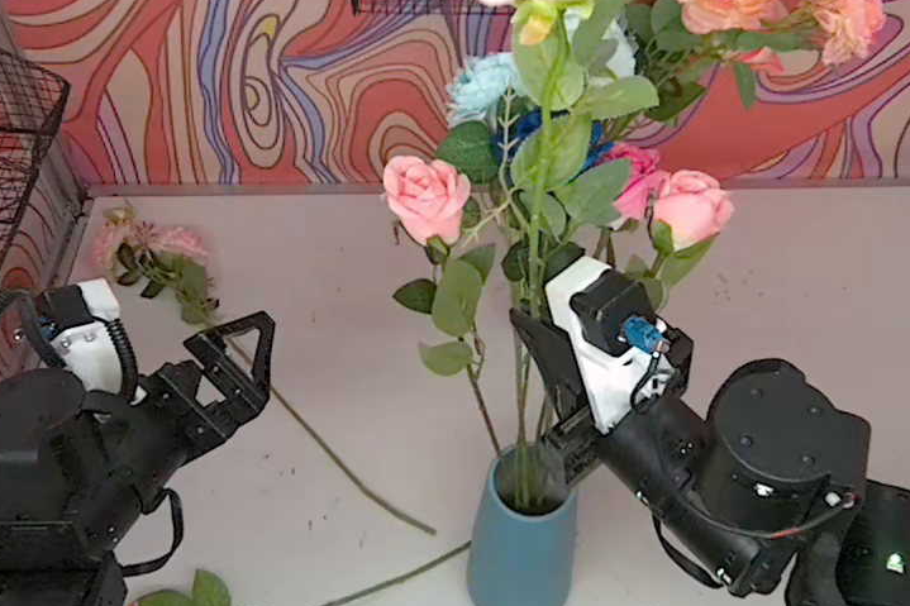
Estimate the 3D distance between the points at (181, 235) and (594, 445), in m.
0.741
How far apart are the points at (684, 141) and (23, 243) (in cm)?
86.0
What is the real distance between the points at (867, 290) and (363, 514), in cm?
66.4
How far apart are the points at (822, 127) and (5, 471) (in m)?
1.069
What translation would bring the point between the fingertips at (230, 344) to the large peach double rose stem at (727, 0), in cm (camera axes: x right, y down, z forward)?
36.6, -25.0, -3.6
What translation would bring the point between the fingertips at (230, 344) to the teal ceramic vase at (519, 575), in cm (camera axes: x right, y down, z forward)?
22.7, 23.5, 18.8
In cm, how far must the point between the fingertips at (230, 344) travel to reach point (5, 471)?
23.5
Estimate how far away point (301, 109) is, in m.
1.186
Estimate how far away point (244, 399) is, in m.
0.608
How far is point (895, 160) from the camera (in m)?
1.275
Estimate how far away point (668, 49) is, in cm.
74.8
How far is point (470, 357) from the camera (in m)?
0.678
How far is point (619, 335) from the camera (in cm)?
45.2
